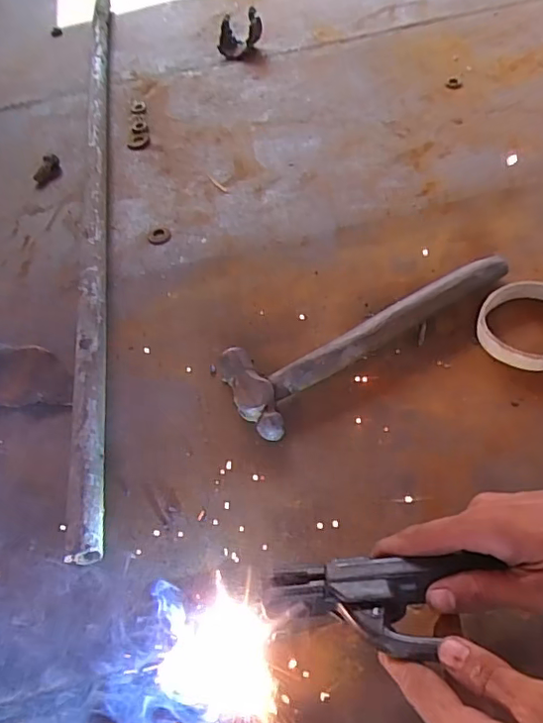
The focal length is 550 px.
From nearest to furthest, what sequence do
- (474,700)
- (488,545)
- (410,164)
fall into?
(474,700) → (488,545) → (410,164)

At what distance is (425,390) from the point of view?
0.478 m

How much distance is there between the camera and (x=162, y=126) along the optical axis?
2.447 ft

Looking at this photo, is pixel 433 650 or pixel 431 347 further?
pixel 431 347

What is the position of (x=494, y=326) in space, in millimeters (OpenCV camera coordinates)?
(208, -33, 514)

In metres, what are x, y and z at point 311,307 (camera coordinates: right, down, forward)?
(0.039, -0.053, 0.542)

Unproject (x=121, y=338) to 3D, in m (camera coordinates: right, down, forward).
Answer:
(-0.146, -0.023, 0.537)

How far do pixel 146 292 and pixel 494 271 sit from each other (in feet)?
1.118

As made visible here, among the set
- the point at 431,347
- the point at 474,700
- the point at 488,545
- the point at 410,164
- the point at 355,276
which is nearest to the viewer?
the point at 474,700

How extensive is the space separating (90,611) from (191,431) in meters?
0.155

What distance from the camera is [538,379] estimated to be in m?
0.475

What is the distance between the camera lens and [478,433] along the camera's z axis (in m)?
0.451

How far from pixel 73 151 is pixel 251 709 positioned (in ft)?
2.179

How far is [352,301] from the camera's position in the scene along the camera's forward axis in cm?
54.2

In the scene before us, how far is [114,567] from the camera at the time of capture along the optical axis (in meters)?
0.403

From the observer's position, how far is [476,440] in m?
0.447

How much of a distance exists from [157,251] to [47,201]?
18.0 centimetres

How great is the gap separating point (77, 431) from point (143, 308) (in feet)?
0.519

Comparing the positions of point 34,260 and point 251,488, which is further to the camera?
point 34,260

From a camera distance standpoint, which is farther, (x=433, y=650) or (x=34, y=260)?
(x=34, y=260)

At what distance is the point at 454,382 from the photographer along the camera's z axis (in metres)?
0.481

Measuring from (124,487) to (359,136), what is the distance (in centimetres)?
50.5

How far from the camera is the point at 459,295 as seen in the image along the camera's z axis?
50.6 cm
